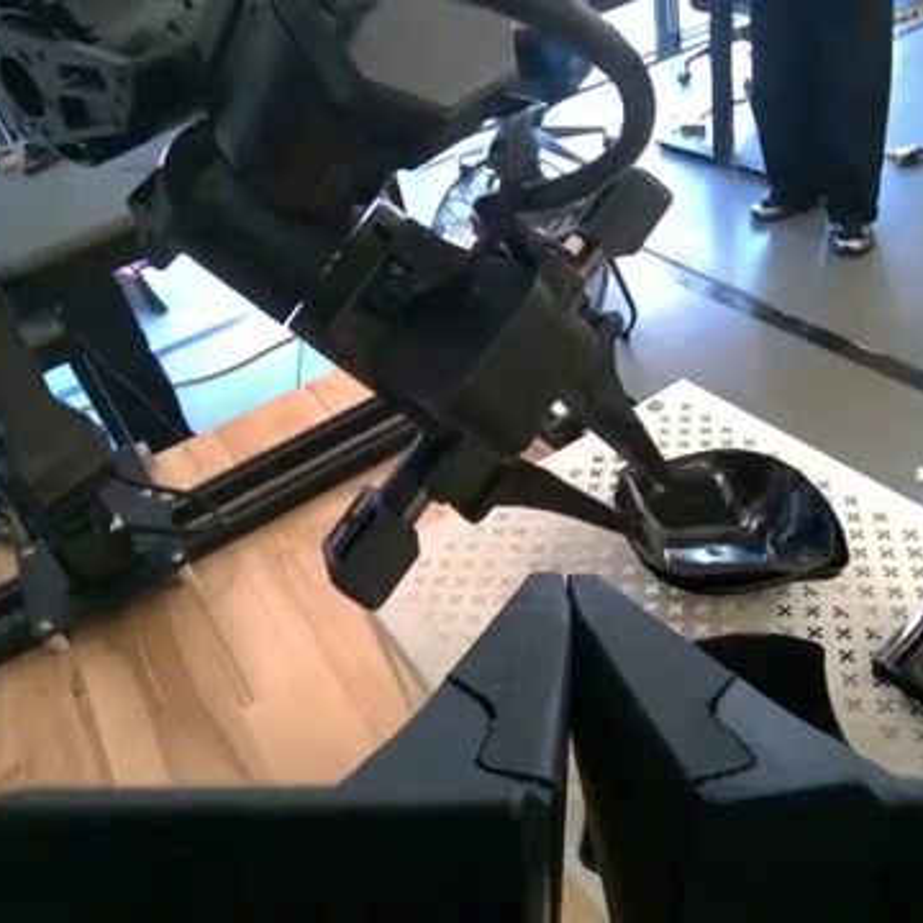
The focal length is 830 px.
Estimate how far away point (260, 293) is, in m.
0.27
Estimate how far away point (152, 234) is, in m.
0.28
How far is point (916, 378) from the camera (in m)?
2.09
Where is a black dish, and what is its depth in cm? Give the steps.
Pixel: (731, 534)
Endpoints: (629, 538), (826, 505)
Apparent size = sqrt((826 - 629)**2 + (538 - 505)**2) = 200 px
Actual size ~ 8.6 cm
Distance from the camera = focal length * actual size / apparent size = 830 * 8.6 / 200 = 35.7 cm
